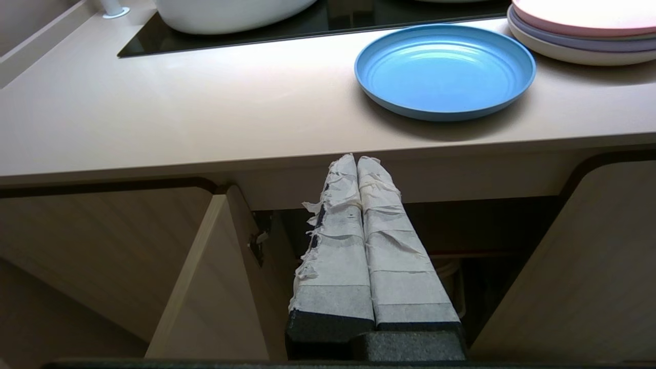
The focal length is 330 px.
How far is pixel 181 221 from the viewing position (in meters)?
0.431

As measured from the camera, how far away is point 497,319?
67.1cm

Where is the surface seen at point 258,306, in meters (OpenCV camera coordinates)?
(-0.099, 0.162, 0.467)

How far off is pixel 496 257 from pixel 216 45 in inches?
26.33

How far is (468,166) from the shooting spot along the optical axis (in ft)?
1.190

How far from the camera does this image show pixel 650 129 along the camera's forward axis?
0.307m

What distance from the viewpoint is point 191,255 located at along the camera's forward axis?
0.325 meters

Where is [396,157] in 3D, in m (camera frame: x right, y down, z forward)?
(0.069, -0.034, 0.336)

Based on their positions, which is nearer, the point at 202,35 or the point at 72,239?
the point at 72,239

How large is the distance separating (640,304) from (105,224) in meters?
0.896

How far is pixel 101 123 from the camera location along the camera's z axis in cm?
43.2

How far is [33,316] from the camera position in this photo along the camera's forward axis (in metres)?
0.635

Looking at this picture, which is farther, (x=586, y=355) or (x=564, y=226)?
(x=586, y=355)

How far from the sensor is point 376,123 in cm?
36.0

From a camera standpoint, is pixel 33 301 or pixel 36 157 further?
pixel 33 301

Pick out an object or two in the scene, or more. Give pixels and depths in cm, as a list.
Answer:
- cabinet (214, 277): 34.9 cm
- light blue dish (445, 69): 40.9 cm

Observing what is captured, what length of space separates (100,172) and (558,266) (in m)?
0.638

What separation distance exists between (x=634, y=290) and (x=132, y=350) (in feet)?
3.545
